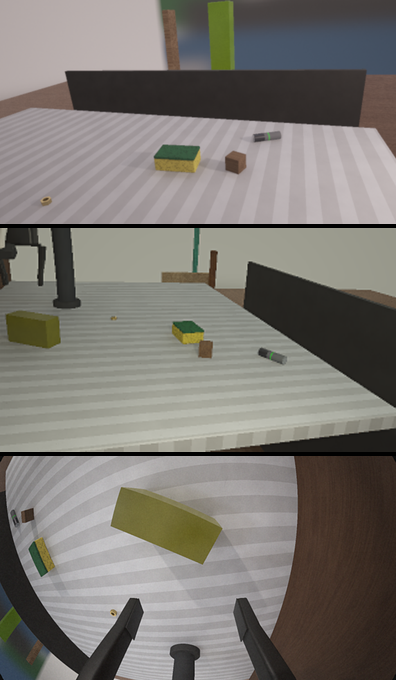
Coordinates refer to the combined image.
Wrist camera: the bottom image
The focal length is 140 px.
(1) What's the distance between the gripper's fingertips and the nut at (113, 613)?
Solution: 277 millimetres
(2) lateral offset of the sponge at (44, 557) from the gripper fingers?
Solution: 377 millimetres left
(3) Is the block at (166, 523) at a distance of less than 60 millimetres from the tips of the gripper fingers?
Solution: no
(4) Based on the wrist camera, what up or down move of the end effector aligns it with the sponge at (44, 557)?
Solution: 2 millimetres up
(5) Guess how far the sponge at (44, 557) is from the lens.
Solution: 196 millimetres
